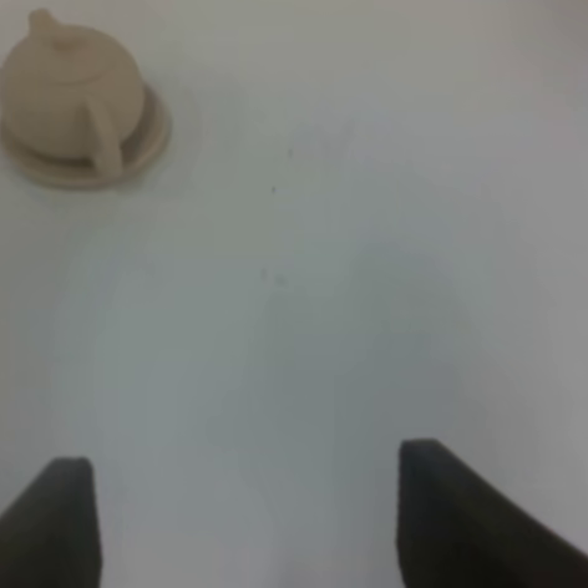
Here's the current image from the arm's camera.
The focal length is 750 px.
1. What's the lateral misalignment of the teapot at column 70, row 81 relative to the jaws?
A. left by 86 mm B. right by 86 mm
A
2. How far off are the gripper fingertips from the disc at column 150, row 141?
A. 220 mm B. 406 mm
B
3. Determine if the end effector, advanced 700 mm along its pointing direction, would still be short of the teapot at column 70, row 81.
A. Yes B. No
B
